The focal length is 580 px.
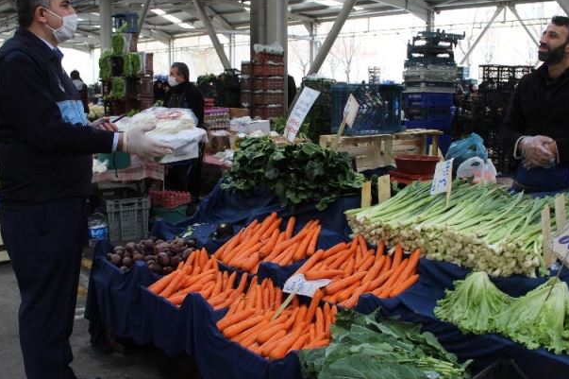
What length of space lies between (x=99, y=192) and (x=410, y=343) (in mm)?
4796

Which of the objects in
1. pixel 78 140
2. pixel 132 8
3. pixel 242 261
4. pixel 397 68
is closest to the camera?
pixel 78 140

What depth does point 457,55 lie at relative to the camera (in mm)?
26219

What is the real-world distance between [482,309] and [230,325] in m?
1.20

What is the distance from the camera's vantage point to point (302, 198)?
3.76 meters

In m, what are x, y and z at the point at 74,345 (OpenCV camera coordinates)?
(-1.39, 1.02, 3.82)

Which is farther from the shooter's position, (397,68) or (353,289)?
(397,68)

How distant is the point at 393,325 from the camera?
2338mm

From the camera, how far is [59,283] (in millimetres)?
2680

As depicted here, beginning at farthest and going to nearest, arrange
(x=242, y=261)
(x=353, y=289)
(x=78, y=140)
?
(x=242, y=261), (x=353, y=289), (x=78, y=140)

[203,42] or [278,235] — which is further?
[203,42]

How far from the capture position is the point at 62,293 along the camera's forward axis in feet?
8.89

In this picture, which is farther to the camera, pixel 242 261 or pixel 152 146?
pixel 242 261

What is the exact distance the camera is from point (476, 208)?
113 inches

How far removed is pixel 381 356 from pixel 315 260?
124 centimetres

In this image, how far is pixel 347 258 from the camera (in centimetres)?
320

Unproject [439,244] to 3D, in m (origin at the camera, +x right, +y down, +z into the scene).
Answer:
(0.73, 0.26, 2.75)

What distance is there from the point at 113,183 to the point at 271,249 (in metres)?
3.43

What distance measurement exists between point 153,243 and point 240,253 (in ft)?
2.33

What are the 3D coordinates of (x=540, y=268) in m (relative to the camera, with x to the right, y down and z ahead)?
(1.06, 0.33, 2.41)

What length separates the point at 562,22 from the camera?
311 centimetres

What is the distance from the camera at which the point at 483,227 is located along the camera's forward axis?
2.65 m

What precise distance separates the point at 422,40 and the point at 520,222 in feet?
31.7
